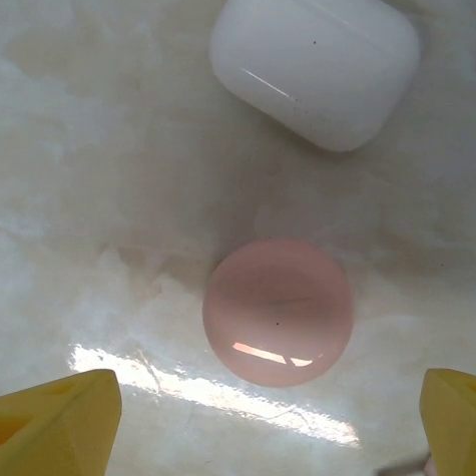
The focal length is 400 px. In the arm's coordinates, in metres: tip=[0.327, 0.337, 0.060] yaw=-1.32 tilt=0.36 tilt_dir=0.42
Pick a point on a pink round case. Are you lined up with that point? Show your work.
Pink round case: at (279, 324)
Spot straight below the gripper: (276, 344)
Gap right in the picture ≈ 0.001 m
Gap up in the picture ≈ 0.006 m
Picture right, in the arm's axes = (cos(yaw), sin(yaw)) = (cos(-1.32), sin(-1.32)) = (0.248, -0.969)
Picture up, in the arm's axes = (-sin(yaw), cos(yaw)) = (0.969, 0.248)
Move = gap right × picture right + gap up × picture up = 0.001 × (0.248, -0.969) + 0.006 × (0.969, 0.248) = (0.006, 0.001) m
Goal = tip + move = (0.327, 0.337) + (0.006, 0.001) = (0.333, 0.338) m
Length of the move = √(0.006² + 0.001²) = 0.006 m
Lined up (within 0.02 m)? 0.006 < 0.02, so yes
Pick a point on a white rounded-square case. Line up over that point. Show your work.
White rounded-square case: at (316, 63)
Spot straight below the gripper: (276, 344)
Gap right in the picture ≈ 0.012 m
Gap up in the picture ≈ 0.083 m
Picture right, in the arm's axes = (cos(yaw), sin(yaw)) = (cos(-1.32), sin(-1.32)) = (0.248, -0.969)
Picture up, in the arm's axes = (-sin(yaw), cos(yaw)) = (0.969, 0.248)
Move = gap right × picture right + gap up × picture up = 0.012 × (0.248, -0.969) + 0.083 × (0.969, 0.248) = (0.083, 0.009) m
Goal = tip + move = (0.327, 0.337) + (0.083, 0.009) = (0.410, 0.346) m
Length of the move = √(0.083² + 0.009²) = 0.083 m
Already lined up (within 0.02 m)? 0.083 ≥ 0.02, so no
